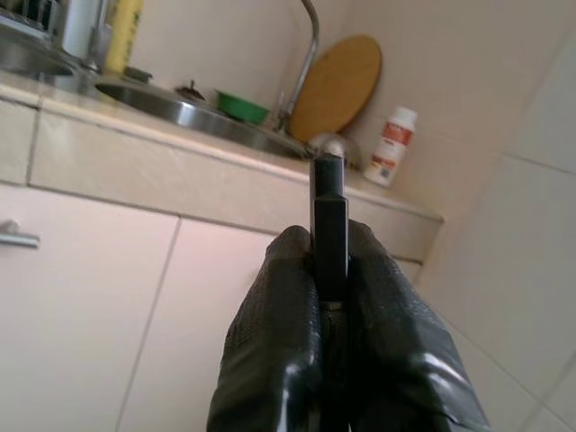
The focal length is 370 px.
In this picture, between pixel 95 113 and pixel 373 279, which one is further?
pixel 95 113

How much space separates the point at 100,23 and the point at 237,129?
1.045 ft

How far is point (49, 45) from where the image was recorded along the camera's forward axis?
0.669 meters

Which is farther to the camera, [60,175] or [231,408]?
[60,175]

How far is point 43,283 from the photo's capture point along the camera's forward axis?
1.166ft

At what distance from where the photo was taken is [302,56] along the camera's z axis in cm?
93.3

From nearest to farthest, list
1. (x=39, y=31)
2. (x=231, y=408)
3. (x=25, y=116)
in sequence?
1. (x=231, y=408)
2. (x=25, y=116)
3. (x=39, y=31)

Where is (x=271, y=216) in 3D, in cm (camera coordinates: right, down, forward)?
(-1.5, 0.6, 42.7)

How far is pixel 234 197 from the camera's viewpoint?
40.0 cm

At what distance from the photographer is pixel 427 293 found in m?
0.576

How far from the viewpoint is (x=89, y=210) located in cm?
34.5

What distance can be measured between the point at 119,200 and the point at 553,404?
1.682 feet

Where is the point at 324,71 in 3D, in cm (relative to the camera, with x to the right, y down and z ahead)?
(9.9, -34.4, 88.8)

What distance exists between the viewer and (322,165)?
7.7 cm

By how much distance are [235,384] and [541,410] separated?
0.492 meters

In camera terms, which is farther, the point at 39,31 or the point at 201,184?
the point at 39,31

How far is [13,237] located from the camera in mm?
314

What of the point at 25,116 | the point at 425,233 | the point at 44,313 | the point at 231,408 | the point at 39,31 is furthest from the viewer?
the point at 39,31

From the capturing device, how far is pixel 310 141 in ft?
2.452

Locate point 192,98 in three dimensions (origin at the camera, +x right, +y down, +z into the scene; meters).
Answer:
(-0.211, -0.258, 0.827)

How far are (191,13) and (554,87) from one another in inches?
28.07

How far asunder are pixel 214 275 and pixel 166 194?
116 millimetres

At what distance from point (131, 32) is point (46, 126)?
54.1 cm
